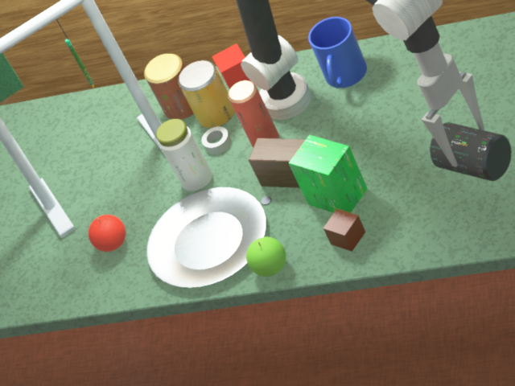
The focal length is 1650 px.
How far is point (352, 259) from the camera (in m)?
2.717
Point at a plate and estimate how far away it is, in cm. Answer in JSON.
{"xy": [205, 236], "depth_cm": 285.4}
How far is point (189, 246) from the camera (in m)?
2.851
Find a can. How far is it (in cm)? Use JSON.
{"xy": [206, 94], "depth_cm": 296.3}
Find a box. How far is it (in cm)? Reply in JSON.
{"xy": [327, 174], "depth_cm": 270.3}
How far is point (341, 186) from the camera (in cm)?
274.1
